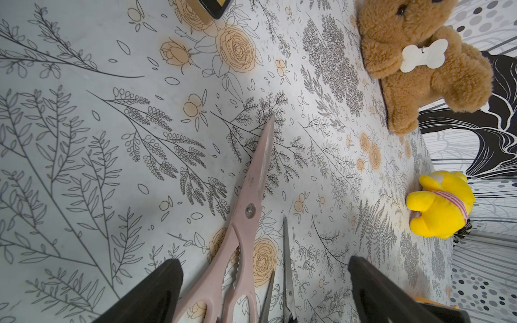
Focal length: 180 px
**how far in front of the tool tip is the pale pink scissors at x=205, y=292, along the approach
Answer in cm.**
1.4 cm.

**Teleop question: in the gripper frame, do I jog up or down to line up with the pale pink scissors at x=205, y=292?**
Shift down.

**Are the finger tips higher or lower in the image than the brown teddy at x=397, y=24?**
The finger tips are lower in the image.

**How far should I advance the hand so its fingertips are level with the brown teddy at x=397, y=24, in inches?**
Approx. 10.1 in.

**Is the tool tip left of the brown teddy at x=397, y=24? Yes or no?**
yes

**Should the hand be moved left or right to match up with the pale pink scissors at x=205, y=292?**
From what I can see, left.

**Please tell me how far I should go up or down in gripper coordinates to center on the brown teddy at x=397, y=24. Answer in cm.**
It's 13.7 cm up.

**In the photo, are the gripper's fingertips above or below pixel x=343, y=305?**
The gripper's fingertips appear above pixel x=343, y=305 in the photo.

